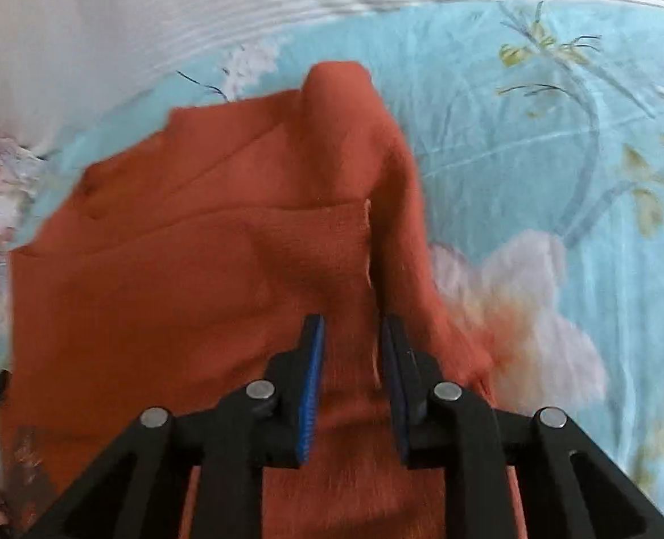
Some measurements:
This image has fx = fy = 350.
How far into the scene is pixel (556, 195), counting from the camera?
0.163 metres
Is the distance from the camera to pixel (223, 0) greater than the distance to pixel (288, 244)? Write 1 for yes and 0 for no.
1
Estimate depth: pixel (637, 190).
0.141 metres
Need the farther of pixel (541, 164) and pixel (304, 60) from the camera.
Pixel (304, 60)
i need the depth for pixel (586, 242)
0.149 metres
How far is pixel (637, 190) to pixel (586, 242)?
0.052 metres
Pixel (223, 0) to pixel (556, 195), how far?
0.350 metres
